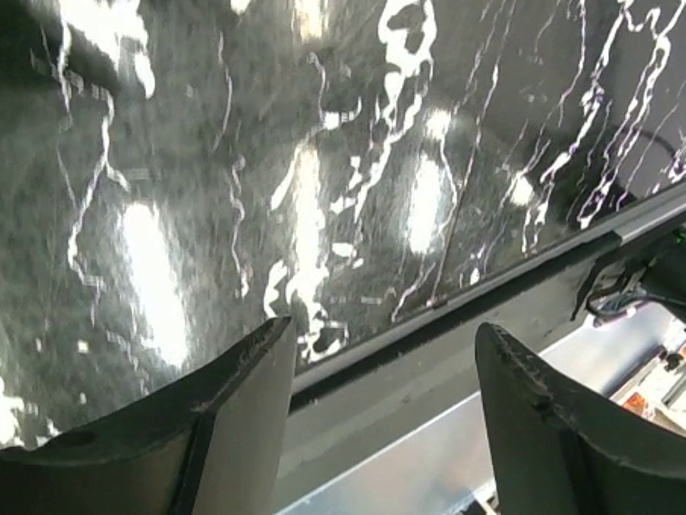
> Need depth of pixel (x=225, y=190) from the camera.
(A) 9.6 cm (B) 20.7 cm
B
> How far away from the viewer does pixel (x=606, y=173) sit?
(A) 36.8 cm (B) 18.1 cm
A
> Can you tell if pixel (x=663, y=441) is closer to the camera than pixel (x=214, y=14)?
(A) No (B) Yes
B
